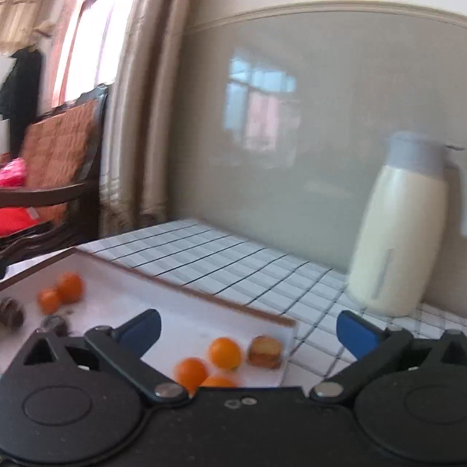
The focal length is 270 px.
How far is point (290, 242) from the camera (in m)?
0.568
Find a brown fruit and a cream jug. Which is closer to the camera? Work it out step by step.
Brown fruit: at (265, 351), depth ≈ 25.2 cm
Cream jug: at (399, 234), depth ≈ 33.5 cm
Compare the depths: 25.2 < 33.5
Closer to the camera: brown fruit
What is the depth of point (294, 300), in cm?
39.4
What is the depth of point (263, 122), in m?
0.542
